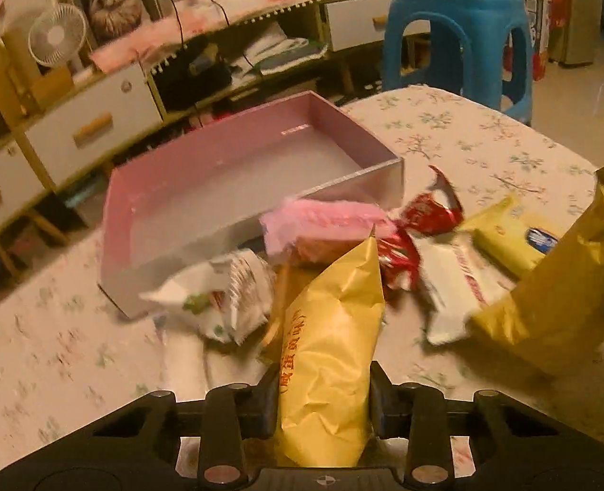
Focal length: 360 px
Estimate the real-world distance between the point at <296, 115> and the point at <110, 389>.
13.9 inches
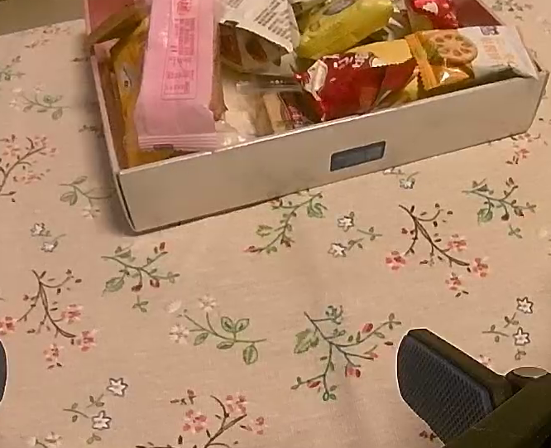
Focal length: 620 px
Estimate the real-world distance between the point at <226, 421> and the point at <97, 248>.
4.8 inches
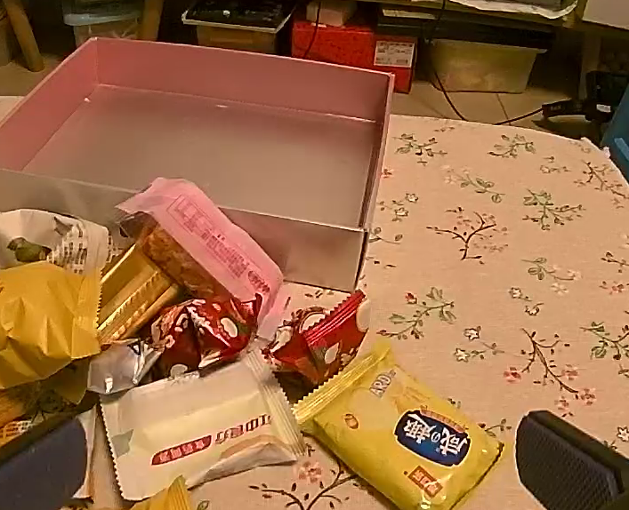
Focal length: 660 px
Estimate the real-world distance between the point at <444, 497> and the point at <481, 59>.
42.2 inches
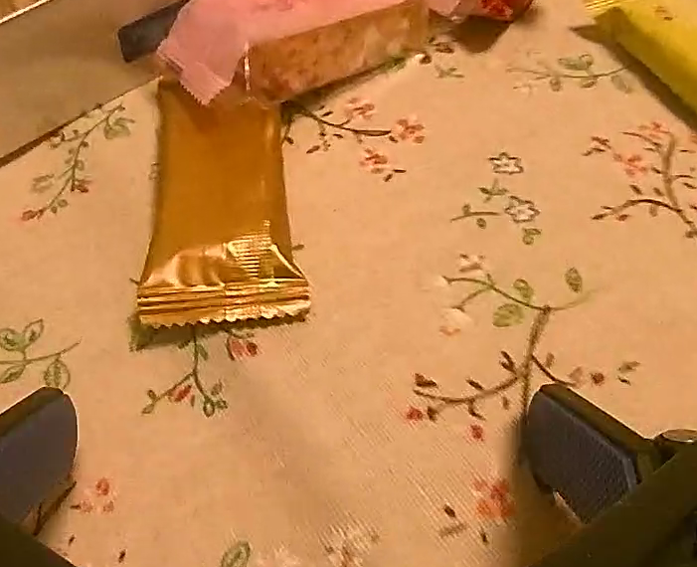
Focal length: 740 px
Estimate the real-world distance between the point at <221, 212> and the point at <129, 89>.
3.2 inches
